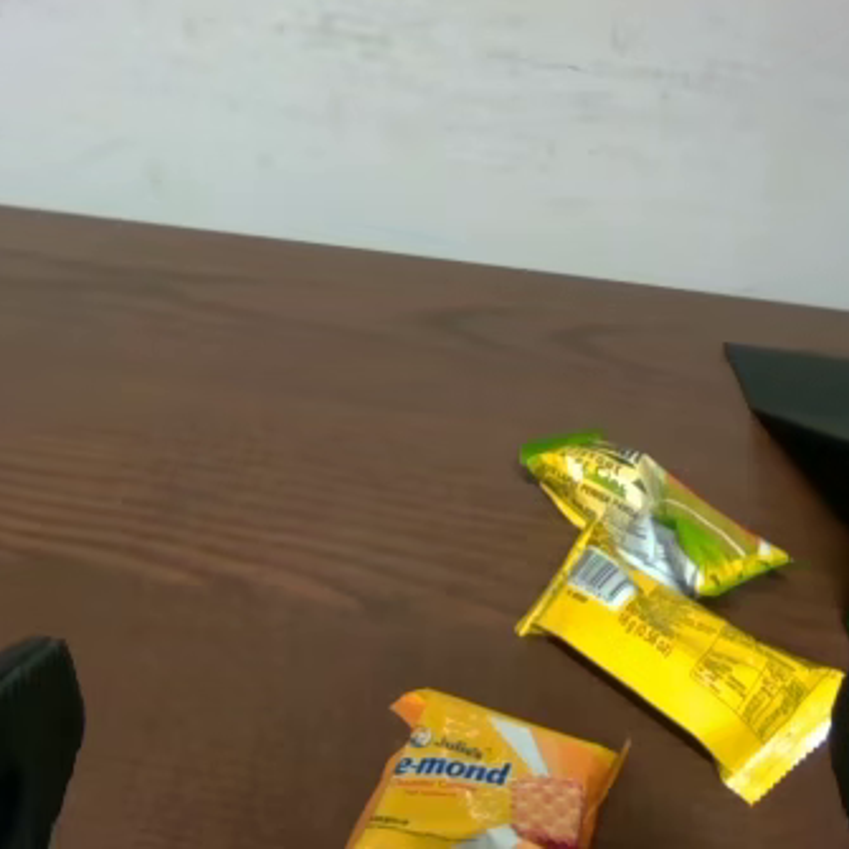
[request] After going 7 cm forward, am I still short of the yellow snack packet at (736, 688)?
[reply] Yep.
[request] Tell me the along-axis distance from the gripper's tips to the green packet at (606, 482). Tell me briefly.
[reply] Looks like 24.2 cm.
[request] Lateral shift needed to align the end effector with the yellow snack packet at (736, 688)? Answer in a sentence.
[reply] It comes to 9.5 cm to the right.
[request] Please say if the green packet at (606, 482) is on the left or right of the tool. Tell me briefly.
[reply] Right, as far as I can tell.
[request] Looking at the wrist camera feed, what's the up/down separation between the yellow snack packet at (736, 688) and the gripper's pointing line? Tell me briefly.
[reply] About 13.5 cm down.
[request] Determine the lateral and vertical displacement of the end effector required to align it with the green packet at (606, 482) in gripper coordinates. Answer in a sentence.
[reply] Shift 6.9 cm to the right and 12.5 cm down.
